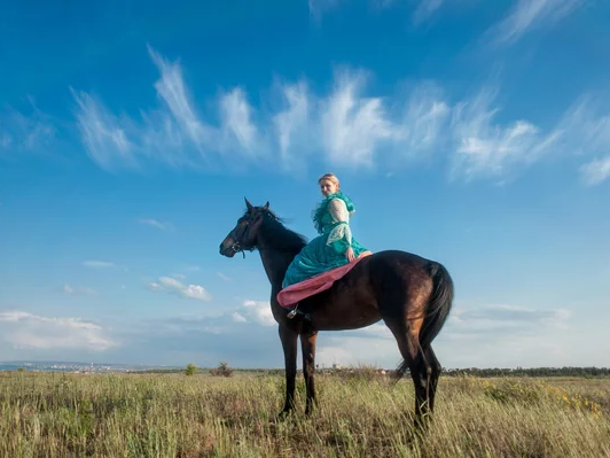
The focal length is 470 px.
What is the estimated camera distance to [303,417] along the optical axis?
6.84m

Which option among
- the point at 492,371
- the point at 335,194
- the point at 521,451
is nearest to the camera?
the point at 521,451

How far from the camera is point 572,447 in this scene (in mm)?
4780

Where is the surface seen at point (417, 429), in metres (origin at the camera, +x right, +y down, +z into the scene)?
(1.34, 2.39, 5.56)

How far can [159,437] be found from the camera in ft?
18.0

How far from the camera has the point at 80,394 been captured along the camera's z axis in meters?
9.50

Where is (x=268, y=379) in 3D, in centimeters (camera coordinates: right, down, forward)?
(-110, 456, 1406)

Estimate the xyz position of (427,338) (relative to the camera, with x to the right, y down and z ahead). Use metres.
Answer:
(1.58, 1.42, 6.07)

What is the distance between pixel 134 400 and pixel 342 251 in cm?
473

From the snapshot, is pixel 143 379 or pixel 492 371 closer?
pixel 143 379

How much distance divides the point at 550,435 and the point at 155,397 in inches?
269

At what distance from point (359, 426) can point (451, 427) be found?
1.22 m

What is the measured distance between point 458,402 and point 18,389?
9542 millimetres

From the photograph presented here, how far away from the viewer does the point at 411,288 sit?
587 centimetres

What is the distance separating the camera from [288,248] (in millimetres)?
8089

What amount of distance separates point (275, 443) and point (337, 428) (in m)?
0.93

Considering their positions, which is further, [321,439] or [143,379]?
[143,379]

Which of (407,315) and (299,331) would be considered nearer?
(407,315)

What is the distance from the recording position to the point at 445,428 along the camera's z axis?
5.26 meters

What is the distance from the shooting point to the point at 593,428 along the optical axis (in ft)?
18.7

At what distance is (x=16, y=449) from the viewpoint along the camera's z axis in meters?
5.27

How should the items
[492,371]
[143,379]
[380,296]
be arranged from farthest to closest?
[492,371] > [143,379] > [380,296]

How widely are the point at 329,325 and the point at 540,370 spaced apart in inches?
1683
